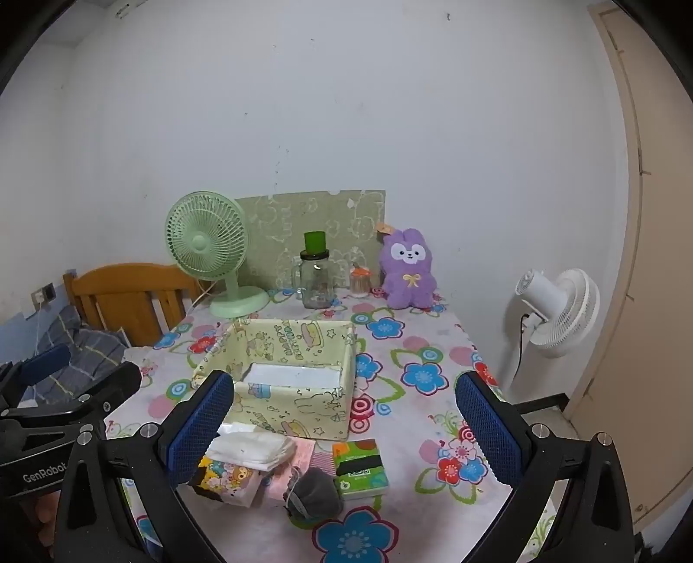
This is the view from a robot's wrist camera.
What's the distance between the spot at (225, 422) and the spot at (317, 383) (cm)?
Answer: 15.9
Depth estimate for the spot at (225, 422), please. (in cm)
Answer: 31.4
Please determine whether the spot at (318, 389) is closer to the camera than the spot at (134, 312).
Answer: Yes.
